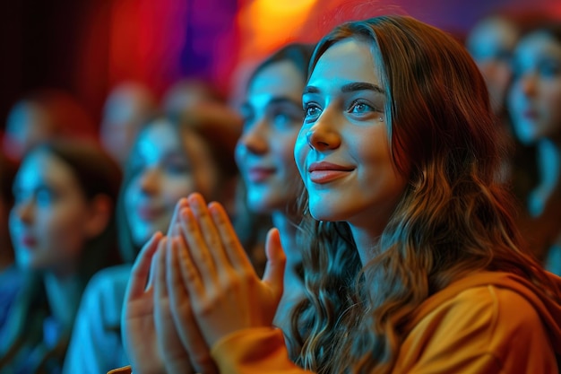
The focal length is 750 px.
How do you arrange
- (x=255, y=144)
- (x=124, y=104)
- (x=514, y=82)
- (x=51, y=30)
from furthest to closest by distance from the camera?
(x=51, y=30) > (x=124, y=104) > (x=514, y=82) > (x=255, y=144)

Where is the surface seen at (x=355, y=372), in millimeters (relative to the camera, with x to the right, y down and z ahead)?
(115, 285, 1150)

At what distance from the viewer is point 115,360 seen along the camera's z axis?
7.23ft

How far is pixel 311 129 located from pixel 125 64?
5174mm

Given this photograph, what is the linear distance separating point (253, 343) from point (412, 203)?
1.16ft

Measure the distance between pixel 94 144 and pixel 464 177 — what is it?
1884 millimetres

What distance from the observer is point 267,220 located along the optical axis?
92.0 inches

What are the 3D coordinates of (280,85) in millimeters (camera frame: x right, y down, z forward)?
(-1, -284, 2105)

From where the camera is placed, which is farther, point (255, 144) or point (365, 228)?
point (255, 144)

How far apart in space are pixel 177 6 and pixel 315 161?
5.14 metres

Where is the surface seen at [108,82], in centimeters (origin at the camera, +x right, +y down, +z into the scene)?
(-142, -87, 623)

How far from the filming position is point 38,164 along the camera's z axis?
2.63 metres

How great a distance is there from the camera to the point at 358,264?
1.47 metres

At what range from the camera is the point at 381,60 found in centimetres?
129

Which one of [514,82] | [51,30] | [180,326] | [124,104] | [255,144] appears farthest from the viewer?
[51,30]

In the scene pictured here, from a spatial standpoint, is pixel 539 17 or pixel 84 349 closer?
pixel 84 349

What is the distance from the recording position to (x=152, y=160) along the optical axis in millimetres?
2500

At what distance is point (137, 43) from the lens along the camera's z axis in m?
6.23

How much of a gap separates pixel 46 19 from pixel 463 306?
5.42m

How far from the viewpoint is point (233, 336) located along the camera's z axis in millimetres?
1146

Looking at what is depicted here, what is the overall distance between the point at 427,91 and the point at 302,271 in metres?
0.79

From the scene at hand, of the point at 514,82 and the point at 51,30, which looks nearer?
the point at 514,82

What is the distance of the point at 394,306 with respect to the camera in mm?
1175
